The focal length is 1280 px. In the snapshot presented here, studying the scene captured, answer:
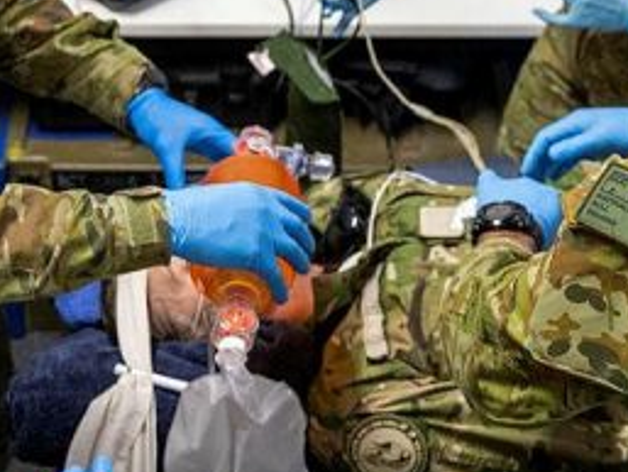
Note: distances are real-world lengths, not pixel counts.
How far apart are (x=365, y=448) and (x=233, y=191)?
45 cm

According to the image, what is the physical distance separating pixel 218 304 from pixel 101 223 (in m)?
0.43

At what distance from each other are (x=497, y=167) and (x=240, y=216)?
1.11m

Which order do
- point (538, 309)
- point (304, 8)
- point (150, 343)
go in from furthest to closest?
1. point (304, 8)
2. point (150, 343)
3. point (538, 309)

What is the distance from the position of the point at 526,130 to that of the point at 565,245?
1.21 m

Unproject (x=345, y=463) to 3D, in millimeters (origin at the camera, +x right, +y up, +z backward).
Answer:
(42, -306, -1777)

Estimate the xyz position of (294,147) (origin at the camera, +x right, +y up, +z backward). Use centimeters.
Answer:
(-3, 14, -202)

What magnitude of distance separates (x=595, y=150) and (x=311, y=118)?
0.46 meters

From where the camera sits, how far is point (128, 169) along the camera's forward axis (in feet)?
8.65

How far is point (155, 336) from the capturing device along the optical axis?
1.89 metres

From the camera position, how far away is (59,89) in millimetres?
1900

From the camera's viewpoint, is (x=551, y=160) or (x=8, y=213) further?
(x=551, y=160)

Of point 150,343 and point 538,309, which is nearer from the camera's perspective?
point 538,309

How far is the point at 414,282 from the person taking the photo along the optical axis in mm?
1909

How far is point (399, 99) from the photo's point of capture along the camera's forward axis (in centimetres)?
258

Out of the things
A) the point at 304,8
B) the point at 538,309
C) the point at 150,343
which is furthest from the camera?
the point at 304,8

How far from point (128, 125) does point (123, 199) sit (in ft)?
1.49

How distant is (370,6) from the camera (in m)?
2.53

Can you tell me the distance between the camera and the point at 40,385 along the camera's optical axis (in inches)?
69.4

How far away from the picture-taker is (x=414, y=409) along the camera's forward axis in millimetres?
1802

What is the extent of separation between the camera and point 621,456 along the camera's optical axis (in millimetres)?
1752

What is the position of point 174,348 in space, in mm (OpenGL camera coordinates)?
(-198, -157, -1829)
